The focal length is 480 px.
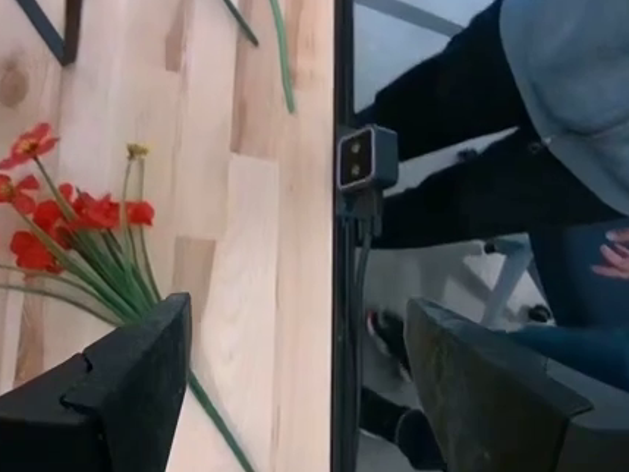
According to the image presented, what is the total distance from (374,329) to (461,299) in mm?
366

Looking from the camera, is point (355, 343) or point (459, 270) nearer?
point (355, 343)

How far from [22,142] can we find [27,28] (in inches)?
4.30

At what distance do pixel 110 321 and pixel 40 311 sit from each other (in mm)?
44

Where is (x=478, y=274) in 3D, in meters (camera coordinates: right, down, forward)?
(0.554, 0.133, 1.686)

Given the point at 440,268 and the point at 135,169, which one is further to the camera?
the point at 440,268

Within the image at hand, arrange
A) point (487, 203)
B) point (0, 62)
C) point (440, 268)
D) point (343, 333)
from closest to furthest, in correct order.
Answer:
point (0, 62)
point (343, 333)
point (487, 203)
point (440, 268)

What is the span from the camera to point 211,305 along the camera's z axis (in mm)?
342

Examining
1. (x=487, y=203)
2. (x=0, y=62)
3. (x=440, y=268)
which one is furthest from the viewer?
(x=440, y=268)

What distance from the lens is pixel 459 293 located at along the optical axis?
1631 millimetres

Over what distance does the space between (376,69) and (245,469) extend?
1497 millimetres

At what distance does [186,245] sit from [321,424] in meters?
0.175

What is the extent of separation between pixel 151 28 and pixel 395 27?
60.02 inches

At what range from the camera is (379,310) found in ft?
4.772

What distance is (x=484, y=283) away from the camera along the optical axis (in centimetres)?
169.0

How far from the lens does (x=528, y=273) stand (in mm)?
1704

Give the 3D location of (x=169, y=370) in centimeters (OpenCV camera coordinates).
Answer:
(-2.8, 2.6, 8.8)

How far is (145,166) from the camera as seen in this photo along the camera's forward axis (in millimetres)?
332

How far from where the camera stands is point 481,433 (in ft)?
0.271

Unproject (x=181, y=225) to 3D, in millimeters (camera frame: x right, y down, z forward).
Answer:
(-98, -8, 339)

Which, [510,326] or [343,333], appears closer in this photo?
[343,333]

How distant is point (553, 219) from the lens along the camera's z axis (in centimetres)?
77.8

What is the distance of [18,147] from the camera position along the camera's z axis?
0.818 feet
